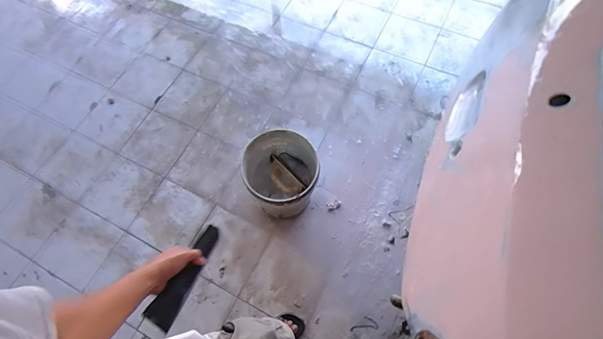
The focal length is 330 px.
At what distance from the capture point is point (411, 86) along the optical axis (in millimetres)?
1800

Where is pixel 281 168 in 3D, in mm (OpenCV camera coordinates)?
(-93, -5, 1445)

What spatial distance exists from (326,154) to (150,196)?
2.874 ft

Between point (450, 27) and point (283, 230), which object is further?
point (450, 27)

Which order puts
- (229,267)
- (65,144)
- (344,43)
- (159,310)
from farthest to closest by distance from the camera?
(344,43) → (65,144) → (229,267) → (159,310)

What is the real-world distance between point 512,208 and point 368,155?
1.16m

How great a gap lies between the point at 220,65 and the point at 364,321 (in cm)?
145.8

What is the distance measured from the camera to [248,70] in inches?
73.78

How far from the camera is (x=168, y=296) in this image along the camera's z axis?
2.114ft

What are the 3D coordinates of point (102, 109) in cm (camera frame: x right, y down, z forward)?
(-109.5, -33.0, 175.2)

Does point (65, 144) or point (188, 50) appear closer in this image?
point (65, 144)

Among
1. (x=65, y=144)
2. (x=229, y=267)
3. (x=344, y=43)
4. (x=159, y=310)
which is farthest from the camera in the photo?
(x=344, y=43)

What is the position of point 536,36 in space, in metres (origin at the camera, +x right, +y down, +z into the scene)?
(0.416, -0.237, 0.626)

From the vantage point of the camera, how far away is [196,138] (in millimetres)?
1670

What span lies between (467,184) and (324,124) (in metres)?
1.15

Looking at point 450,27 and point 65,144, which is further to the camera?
point 450,27

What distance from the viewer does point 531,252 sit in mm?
440

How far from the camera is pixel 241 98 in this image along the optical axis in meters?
1.77

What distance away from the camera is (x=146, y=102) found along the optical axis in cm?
179.9

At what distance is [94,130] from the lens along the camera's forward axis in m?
1.71

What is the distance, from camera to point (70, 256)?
57.85 inches

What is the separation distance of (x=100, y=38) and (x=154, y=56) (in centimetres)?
45.9

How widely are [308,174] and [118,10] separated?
5.760ft
